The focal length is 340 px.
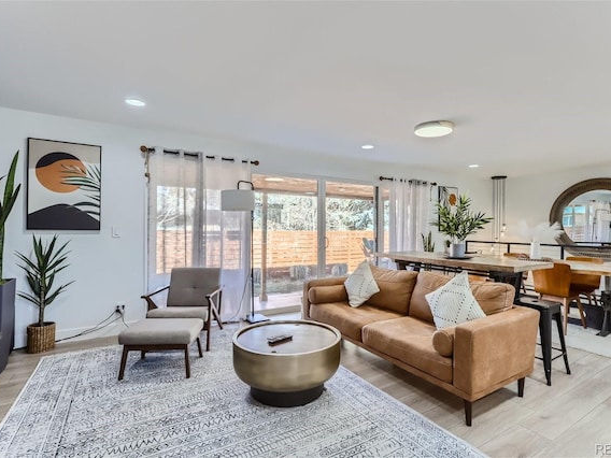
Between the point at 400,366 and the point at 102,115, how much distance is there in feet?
12.1

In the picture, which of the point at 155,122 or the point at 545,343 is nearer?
the point at 545,343

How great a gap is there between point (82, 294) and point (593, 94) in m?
5.16

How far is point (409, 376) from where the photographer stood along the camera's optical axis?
2731mm

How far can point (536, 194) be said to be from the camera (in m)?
6.59

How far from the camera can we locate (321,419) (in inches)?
84.1

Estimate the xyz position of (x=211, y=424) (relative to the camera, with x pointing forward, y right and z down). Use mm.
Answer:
(2111, -581, 1212)

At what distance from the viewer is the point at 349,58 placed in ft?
7.25

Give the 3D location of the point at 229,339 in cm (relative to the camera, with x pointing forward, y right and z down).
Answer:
(370, -82, 120)

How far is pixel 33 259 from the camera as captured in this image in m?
3.50

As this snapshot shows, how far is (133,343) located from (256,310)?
2163 mm

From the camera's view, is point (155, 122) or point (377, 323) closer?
point (377, 323)

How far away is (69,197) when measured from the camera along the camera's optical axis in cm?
365

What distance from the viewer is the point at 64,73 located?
8.43 feet

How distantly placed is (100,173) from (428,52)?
350cm

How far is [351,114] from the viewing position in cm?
330

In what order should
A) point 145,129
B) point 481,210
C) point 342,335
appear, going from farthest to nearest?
1. point 481,210
2. point 145,129
3. point 342,335

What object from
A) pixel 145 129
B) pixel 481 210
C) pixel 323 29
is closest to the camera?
pixel 323 29

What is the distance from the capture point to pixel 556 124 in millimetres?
3418

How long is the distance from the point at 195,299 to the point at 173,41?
2.55 metres

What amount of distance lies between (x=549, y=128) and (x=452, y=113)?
1316 mm

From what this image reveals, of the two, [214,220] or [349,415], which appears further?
[214,220]

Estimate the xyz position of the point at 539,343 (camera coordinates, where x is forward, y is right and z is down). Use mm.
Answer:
(3347, 2404, 1176)
